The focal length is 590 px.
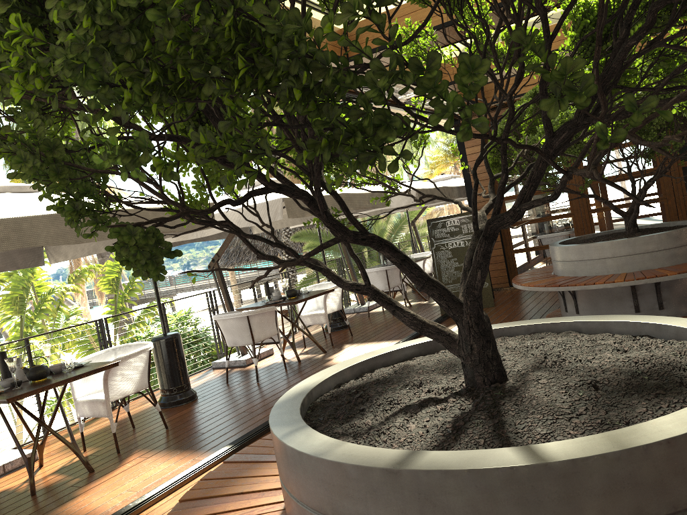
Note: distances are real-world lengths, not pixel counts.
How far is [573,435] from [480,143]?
29.1 feet

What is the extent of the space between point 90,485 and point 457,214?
20.3ft

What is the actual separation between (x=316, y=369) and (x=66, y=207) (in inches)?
207

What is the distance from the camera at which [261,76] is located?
0.83m

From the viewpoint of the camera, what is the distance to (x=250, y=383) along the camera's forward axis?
6444 mm

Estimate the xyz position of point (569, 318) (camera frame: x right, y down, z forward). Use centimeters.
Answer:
(101, 32, 266)

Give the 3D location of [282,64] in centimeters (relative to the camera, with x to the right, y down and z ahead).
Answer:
(-8, -25, 80)

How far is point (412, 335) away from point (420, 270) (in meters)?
5.48

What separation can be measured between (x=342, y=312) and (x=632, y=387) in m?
7.38

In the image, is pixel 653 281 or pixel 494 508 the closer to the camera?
pixel 494 508

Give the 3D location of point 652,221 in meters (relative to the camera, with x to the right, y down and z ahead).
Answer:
(4.62, -0.37, 8.90)

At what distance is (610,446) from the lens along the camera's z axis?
50.3 inches

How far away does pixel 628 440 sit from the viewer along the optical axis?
4.25ft

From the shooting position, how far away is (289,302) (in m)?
6.89

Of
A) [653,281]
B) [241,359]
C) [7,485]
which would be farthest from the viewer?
[241,359]

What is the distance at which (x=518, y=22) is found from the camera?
1598mm

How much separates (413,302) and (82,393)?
6361mm

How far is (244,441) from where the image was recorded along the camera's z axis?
4.42 meters

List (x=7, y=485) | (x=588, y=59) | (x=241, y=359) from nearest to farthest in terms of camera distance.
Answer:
(x=588, y=59) < (x=7, y=485) < (x=241, y=359)

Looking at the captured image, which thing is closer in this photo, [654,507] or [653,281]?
[654,507]

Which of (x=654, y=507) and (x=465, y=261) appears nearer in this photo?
(x=654, y=507)

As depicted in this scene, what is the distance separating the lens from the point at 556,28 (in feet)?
4.47

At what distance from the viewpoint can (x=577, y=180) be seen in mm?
9335
